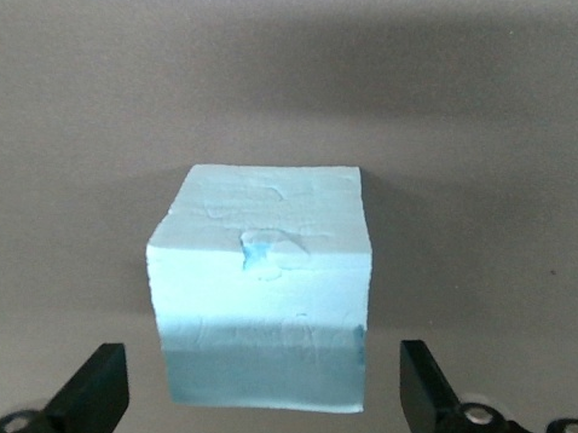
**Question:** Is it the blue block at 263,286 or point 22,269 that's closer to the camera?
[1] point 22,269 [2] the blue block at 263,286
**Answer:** 2

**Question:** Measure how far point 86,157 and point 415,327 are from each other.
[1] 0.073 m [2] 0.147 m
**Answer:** 2

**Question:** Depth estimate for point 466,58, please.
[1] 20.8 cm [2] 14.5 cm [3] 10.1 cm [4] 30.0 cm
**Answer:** 2

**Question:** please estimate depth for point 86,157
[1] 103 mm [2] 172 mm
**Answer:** 2

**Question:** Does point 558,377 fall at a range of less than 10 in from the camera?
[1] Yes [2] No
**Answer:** 1

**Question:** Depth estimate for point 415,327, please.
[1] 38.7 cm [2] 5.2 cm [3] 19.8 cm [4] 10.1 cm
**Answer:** 3

